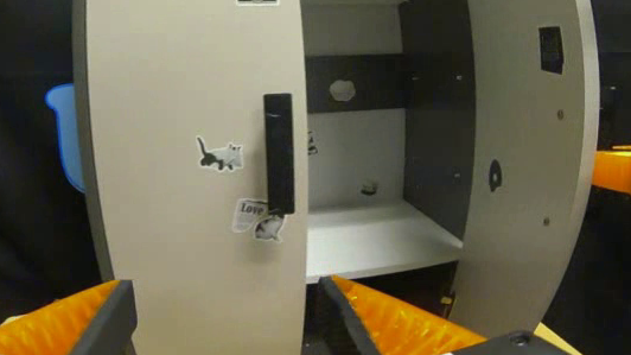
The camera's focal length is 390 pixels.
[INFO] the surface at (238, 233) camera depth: 46.8cm.
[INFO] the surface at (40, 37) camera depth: 63.6cm.
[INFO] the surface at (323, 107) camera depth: 74.3cm.
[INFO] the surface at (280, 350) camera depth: 55.0cm.
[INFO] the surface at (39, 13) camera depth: 61.7cm.
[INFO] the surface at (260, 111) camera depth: 42.5cm.
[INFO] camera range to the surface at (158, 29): 37.4cm.
